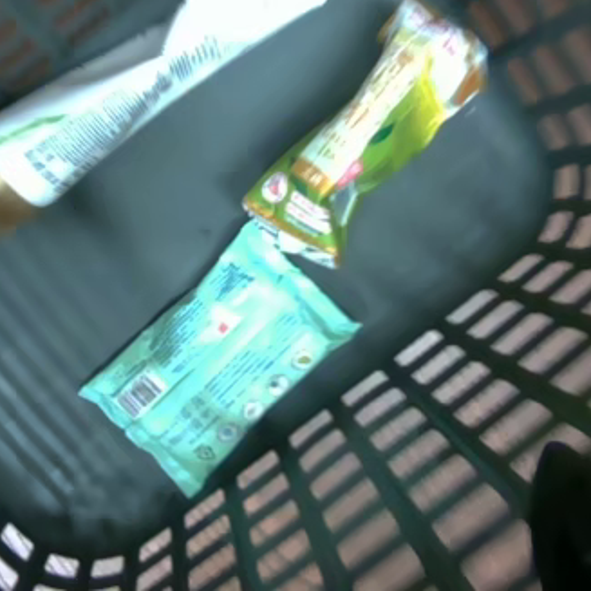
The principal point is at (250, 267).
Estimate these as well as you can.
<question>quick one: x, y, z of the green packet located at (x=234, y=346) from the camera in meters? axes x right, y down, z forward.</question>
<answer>(-0.009, 0.042, 0.319)</answer>
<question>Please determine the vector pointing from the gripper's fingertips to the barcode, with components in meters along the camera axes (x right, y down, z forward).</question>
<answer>(-0.057, 0.034, 0.228)</answer>
